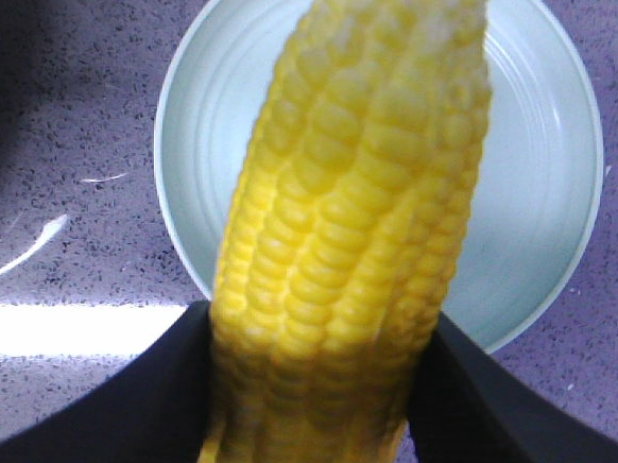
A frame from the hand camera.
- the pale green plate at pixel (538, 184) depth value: 0.25 m.
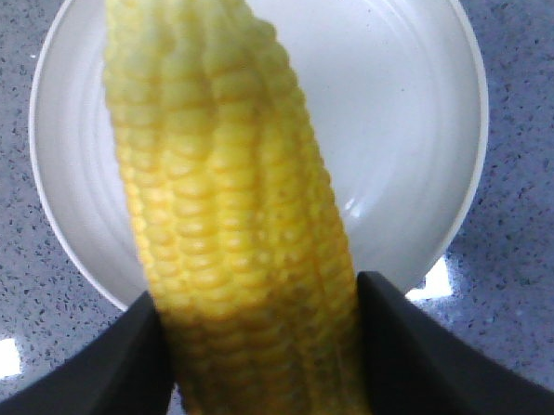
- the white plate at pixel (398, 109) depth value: 0.21 m.
